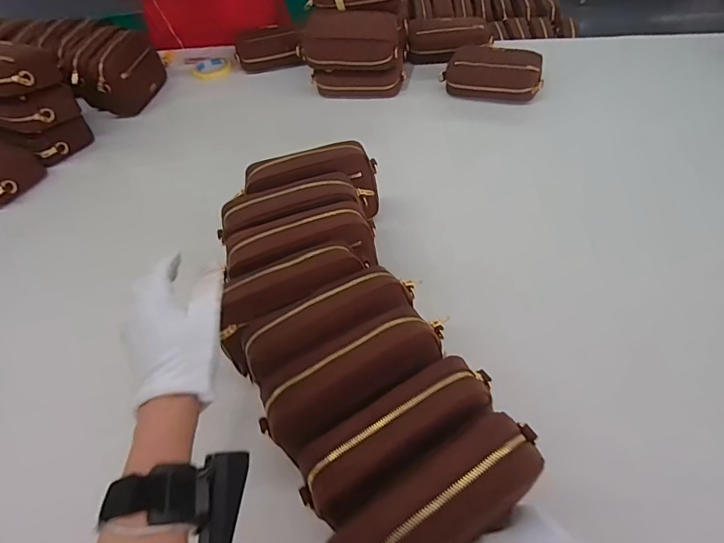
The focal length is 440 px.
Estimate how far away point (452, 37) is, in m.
0.987
